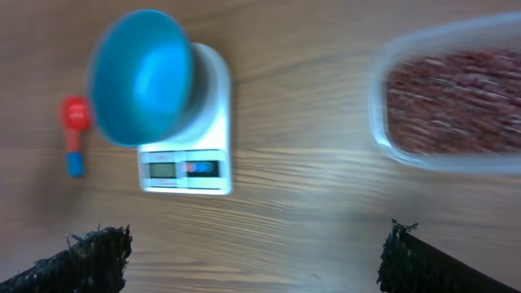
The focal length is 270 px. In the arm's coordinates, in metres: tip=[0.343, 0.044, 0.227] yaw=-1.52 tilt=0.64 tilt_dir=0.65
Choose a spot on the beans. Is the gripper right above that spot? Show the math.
Beans: at (464, 102)
Spot straight below the gripper: (335, 191)
Error right in the picture ≈ 0.116 m
Error up in the picture ≈ 0.084 m
Picture right, in the arm's axes = (cos(yaw), sin(yaw)) = (cos(-1.52), sin(-1.52)) = (0.051, -0.999)
Picture up, in the arm's axes = (-sin(yaw), cos(yaw)) = (0.999, 0.051)
Move = error right × picture right + error up × picture up = 0.116 × (0.051, -0.999) + 0.084 × (0.999, 0.051) = (0.090, -0.112) m
New position = tip + move = (0.343, 0.044) + (0.090, -0.112) = (0.433, -0.068) m
Length of the move = √(0.090² + (-0.112)²) = 0.144 m
Lined up (within 0.02 m)? 0.144 ≥ 0.02, so no
